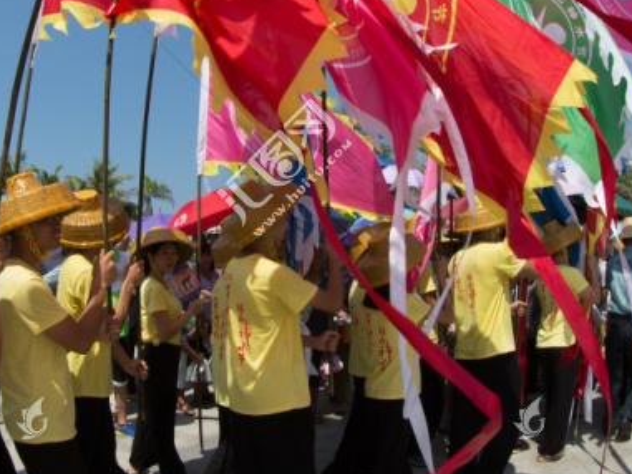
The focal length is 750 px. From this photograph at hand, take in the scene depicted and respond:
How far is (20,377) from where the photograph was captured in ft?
11.1

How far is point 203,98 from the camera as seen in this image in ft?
16.7

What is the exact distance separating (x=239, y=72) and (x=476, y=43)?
52.4 inches

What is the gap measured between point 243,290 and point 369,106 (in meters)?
1.12

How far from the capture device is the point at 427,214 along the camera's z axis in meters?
5.60

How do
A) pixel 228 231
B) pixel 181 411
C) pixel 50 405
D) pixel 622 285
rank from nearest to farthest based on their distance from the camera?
pixel 50 405 → pixel 228 231 → pixel 622 285 → pixel 181 411

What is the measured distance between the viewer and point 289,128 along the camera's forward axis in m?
3.93

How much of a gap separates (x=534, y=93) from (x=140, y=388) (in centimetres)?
316

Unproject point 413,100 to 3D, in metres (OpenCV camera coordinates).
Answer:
(0.43, -0.62, 3.31)

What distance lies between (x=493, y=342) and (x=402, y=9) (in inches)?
88.4

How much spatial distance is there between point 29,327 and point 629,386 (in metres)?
4.90

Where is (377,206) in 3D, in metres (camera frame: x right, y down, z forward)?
(0.45, -0.24, 5.54)

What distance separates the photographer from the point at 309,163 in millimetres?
3885

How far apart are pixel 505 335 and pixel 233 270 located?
2095 mm

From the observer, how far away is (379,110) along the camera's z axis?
3616 millimetres

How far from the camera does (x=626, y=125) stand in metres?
4.88

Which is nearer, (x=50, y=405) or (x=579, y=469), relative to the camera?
(x=50, y=405)

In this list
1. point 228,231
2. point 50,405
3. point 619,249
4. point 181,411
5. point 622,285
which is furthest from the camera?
point 181,411

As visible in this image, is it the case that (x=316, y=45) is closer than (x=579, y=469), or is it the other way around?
(x=316, y=45)

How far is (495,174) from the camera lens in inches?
133

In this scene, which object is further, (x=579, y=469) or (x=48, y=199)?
(x=579, y=469)

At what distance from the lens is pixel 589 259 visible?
5.43 meters

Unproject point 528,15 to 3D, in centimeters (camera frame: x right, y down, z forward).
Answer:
(152, -160, 531)
